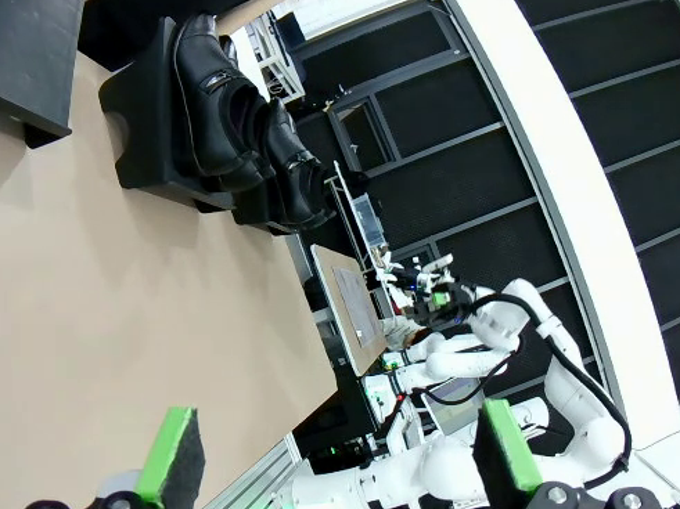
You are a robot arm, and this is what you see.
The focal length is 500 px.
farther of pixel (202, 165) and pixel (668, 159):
Pixel (668, 159).
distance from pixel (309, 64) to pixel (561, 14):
2.8 metres.
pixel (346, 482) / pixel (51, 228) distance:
0.8 metres.
